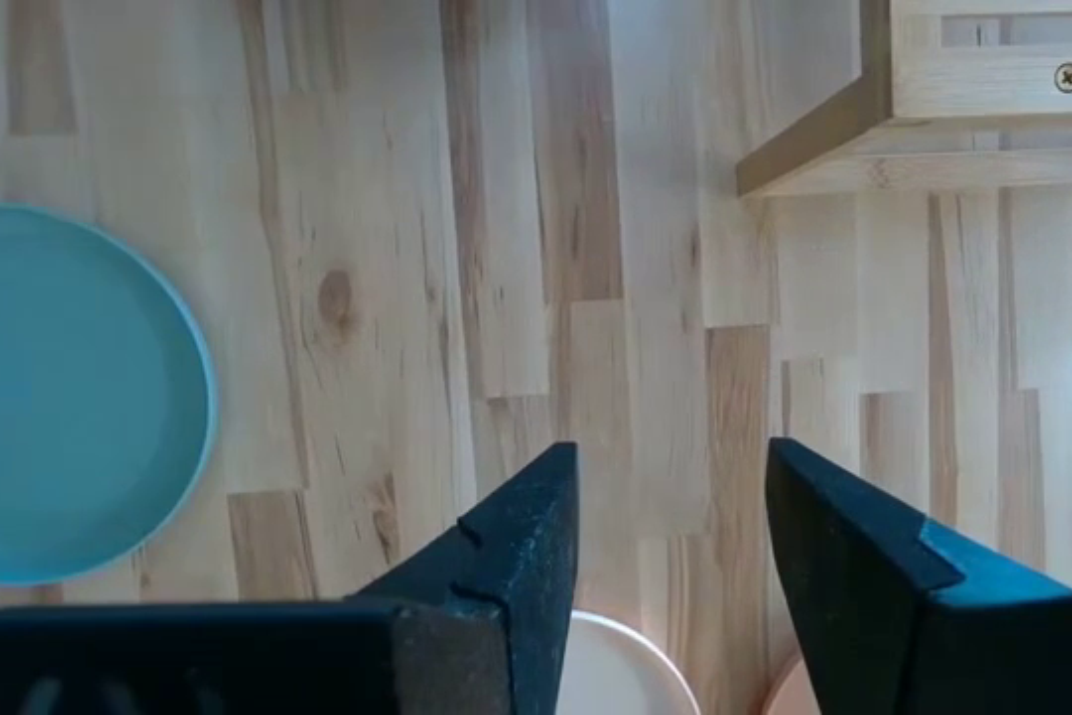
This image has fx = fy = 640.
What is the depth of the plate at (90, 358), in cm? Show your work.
Real size ≈ 17.3 cm
Edge pixels: (92, 227), (92, 569)
Apparent size = 569 - 227 = 342 px
Distance = focal length · real size / apparent size = 640 · 17.3 / 342 = 32.4 cm
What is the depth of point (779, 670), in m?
0.388
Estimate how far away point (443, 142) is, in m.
0.339
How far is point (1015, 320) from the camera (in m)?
0.381
